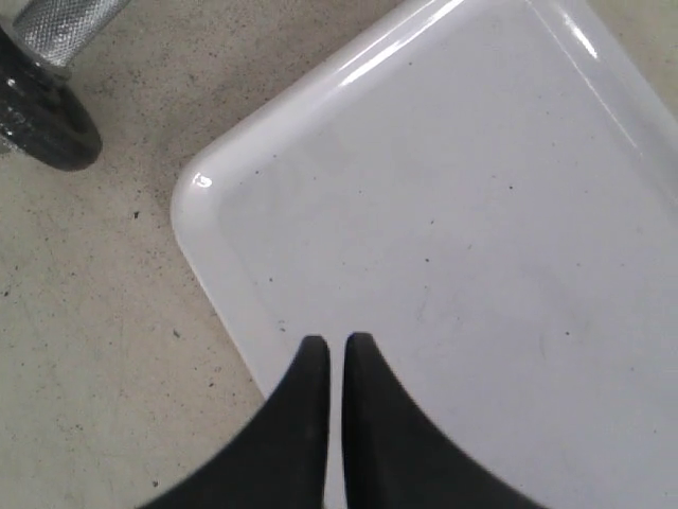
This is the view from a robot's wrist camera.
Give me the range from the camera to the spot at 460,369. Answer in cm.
21.9 cm
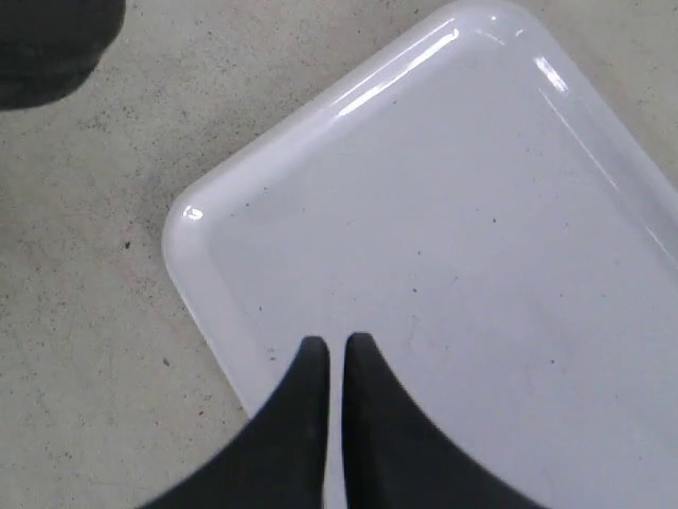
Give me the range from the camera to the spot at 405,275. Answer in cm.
22.9 cm
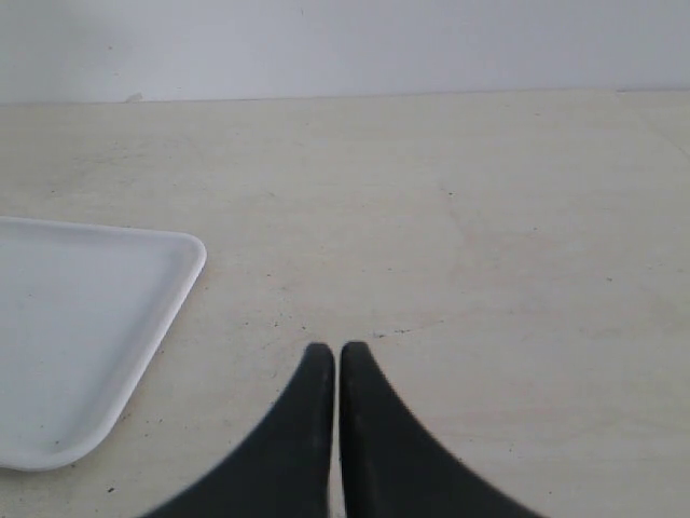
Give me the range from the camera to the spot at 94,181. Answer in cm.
50.0 cm
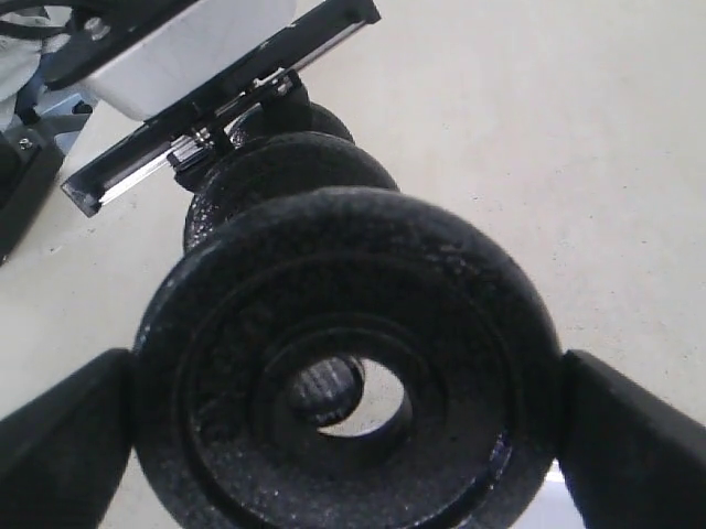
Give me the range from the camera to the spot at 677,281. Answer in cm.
32.2 cm
